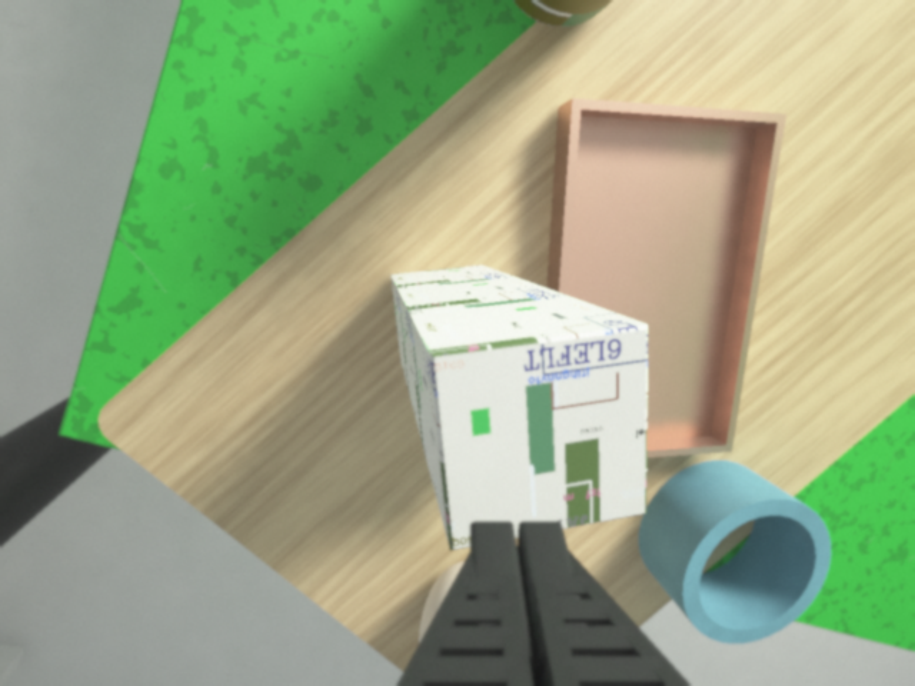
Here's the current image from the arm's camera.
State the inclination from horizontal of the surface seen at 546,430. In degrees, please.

0

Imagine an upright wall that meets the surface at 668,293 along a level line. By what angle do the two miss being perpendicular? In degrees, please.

0

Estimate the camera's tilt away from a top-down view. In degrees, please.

17

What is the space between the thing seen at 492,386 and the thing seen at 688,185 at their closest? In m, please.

0.032

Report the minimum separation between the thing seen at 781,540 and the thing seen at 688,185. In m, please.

0.015

